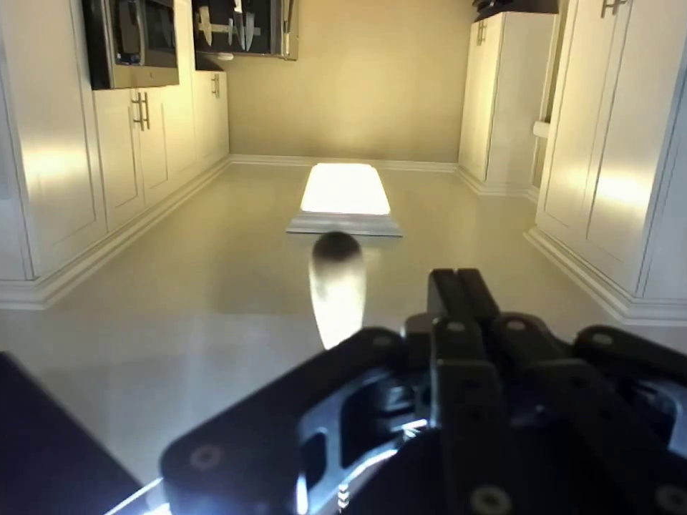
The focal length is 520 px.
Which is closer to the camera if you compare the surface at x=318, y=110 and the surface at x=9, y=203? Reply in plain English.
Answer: Weighing the surface at x=318, y=110 against the surface at x=9, y=203 for camera distance, the nearer is the surface at x=9, y=203.
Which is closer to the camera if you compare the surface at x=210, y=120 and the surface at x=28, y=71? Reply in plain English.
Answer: Weighing the surface at x=210, y=120 against the surface at x=28, y=71 for camera distance, the nearer is the surface at x=28, y=71.
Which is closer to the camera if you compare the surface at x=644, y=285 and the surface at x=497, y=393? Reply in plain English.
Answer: Weighing the surface at x=644, y=285 against the surface at x=497, y=393 for camera distance, the nearer is the surface at x=497, y=393.
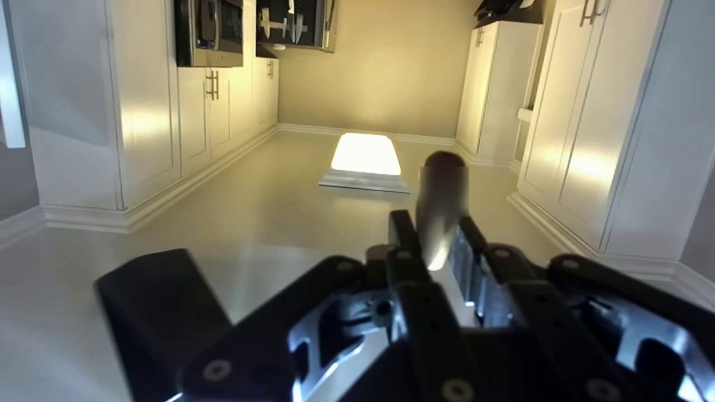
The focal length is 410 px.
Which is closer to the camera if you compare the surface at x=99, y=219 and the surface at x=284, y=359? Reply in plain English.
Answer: Weighing the surface at x=99, y=219 against the surface at x=284, y=359 for camera distance, the nearer is the surface at x=284, y=359.
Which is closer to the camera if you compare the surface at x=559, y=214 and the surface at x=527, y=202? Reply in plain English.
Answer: Weighing the surface at x=559, y=214 against the surface at x=527, y=202 for camera distance, the nearer is the surface at x=559, y=214.
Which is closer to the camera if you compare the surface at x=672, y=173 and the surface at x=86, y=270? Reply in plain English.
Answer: Weighing the surface at x=672, y=173 against the surface at x=86, y=270 for camera distance, the nearer is the surface at x=86, y=270.
